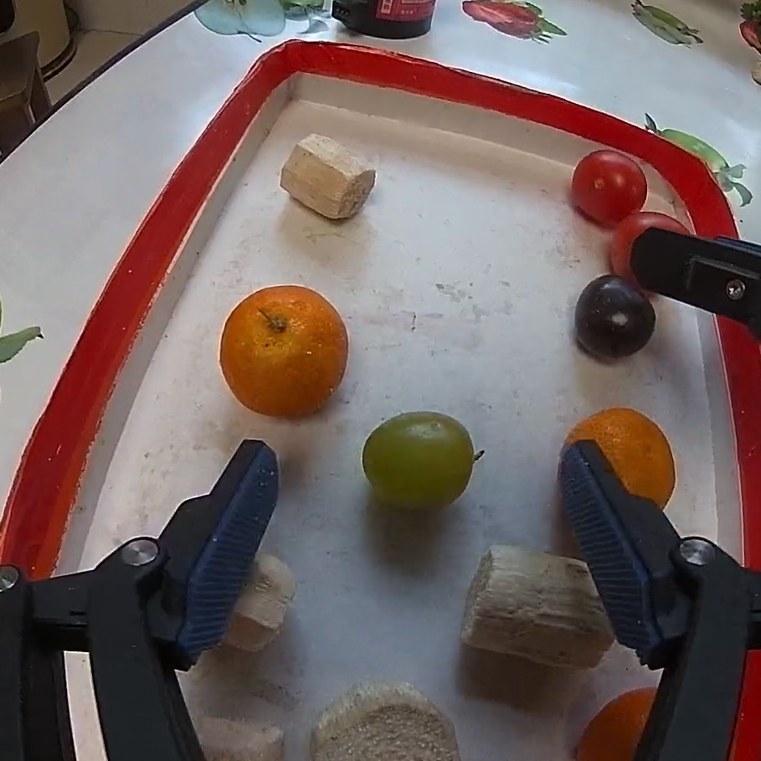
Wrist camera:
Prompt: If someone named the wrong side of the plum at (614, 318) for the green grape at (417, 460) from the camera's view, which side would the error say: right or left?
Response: right

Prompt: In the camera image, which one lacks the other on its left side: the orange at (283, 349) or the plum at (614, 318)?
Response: the orange

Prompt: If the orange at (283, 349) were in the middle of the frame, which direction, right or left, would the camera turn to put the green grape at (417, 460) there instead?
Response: right

